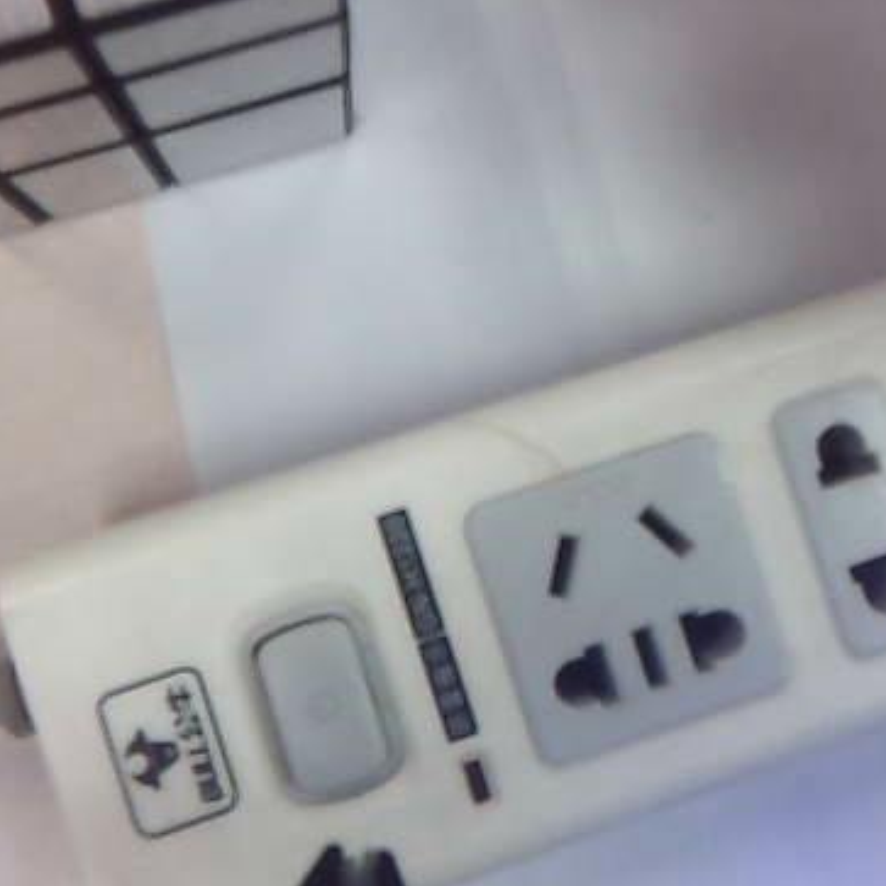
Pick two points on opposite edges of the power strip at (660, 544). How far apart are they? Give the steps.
Real span ≈ 5.4 cm
Endpoints: (600, 371), (739, 773)
Span in pixels = √((739 − 600)² + (773 − 371)²) = 425 px
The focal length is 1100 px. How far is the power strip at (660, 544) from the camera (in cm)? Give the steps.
Depth = focal length × real span ÷ span in pixels = 1100 × 5.4 ÷ 425 = 14.0 cm
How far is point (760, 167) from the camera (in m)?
0.179
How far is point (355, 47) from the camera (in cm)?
17.5
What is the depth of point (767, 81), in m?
0.181
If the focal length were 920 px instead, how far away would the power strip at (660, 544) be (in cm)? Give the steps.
Depth = focal length × real span ÷ span in pixels = 920 × 5.4 ÷ 425 = 11.7 cm
